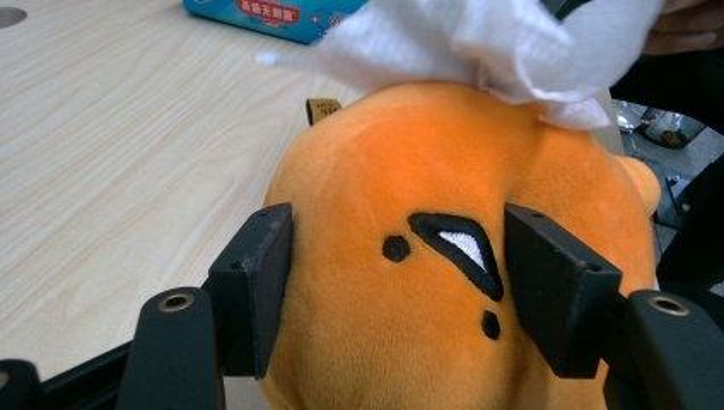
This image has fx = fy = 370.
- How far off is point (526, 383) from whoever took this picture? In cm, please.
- ~8.1 cm.
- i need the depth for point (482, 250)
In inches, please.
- ~3.5 in.
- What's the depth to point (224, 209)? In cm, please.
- ~19.6 cm.
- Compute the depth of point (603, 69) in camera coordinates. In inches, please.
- ~4.4 in.
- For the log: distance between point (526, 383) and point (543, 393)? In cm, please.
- ~0.5 cm.
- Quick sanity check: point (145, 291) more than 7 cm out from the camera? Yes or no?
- Yes.
